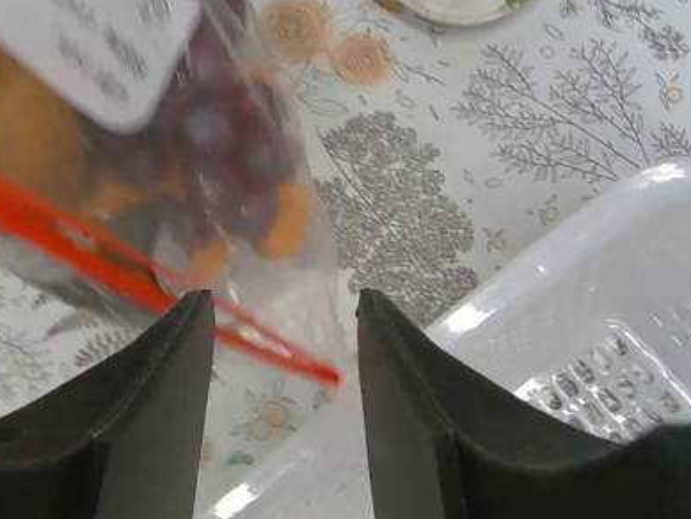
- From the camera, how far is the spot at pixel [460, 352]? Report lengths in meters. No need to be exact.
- 0.23 meters
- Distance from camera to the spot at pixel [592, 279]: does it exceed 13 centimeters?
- yep
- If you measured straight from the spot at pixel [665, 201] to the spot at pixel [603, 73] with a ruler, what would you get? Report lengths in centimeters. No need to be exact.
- 14 centimeters
